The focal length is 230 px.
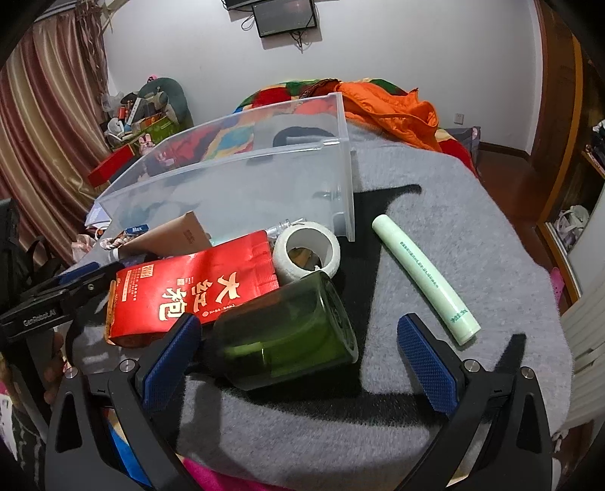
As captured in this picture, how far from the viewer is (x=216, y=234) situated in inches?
7.69

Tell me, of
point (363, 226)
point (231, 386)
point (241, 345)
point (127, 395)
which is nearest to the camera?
point (127, 395)

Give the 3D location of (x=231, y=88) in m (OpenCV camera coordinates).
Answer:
(-0.519, -1.265, 1.452)

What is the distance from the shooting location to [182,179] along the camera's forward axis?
152 mm

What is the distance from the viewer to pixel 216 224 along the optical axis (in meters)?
0.186

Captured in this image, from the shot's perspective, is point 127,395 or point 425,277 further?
point 425,277

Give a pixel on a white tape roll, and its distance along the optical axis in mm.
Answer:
(306, 253), 140 mm

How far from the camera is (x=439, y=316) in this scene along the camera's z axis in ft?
0.375

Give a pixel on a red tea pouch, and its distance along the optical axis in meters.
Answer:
[189,291], 0.127 meters

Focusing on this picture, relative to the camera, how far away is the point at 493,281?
0.116 m

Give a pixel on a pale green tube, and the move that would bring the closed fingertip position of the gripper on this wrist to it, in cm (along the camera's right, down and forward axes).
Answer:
[423,279], offset (7.3, -1.9, -0.7)

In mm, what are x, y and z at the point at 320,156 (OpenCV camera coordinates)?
(13, -53, 124)

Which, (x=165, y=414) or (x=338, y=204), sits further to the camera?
(x=338, y=204)

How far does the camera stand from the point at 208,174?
0.481ft

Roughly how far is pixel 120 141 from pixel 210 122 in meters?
1.868

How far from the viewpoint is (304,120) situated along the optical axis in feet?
0.813

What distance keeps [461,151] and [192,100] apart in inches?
76.65

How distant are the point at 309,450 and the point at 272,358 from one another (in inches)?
2.07

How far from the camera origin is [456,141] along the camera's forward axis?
55.0 cm

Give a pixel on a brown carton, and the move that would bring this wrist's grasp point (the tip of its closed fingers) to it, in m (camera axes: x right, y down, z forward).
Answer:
(169,237), offset (-0.094, -0.046, 0.022)

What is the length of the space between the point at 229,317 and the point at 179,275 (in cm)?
6.1

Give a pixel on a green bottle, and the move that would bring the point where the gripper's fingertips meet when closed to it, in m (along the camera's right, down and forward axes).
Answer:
(287, 335), offset (-0.005, -0.005, -0.048)
